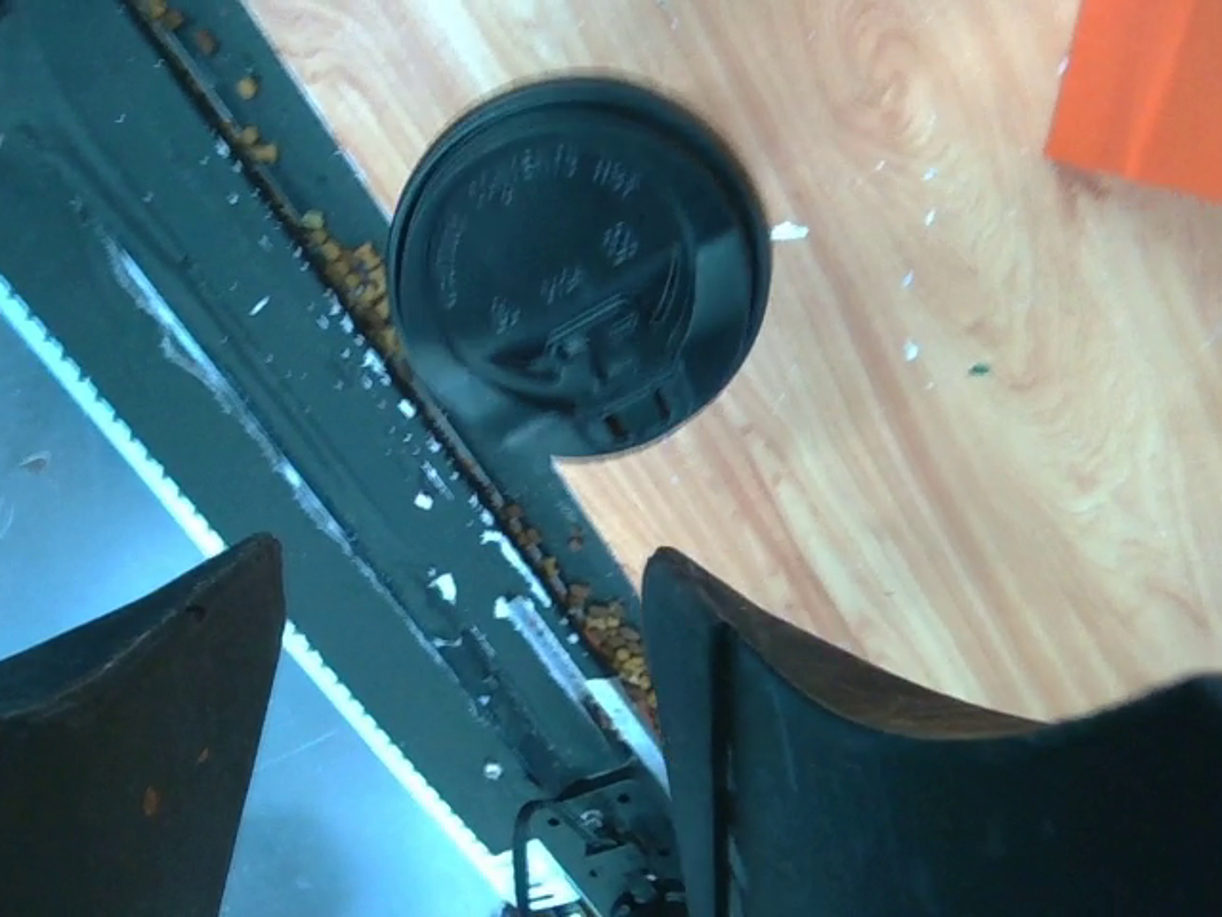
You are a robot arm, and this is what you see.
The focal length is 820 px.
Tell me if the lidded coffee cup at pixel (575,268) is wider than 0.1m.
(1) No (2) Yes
(1)

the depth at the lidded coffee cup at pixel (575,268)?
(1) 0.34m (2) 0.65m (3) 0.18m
(3)

